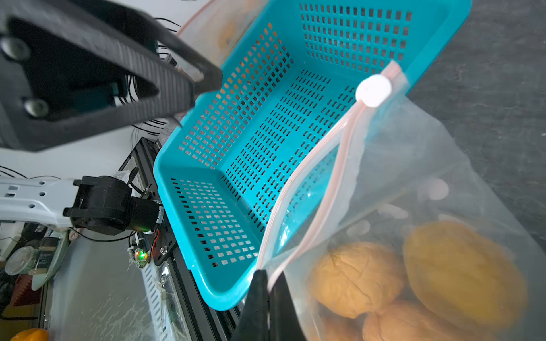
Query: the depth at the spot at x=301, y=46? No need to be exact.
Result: Roughly 34 centimetres from the viewpoint.
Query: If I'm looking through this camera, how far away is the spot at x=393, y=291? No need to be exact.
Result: About 16 centimetres.
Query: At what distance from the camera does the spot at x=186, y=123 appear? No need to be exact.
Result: Depth: 32 centimetres.
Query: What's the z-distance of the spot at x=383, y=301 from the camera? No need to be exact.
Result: Somewhere near 16 centimetres.
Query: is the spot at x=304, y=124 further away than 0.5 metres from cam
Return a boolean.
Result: False
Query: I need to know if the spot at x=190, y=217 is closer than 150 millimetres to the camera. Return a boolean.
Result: False
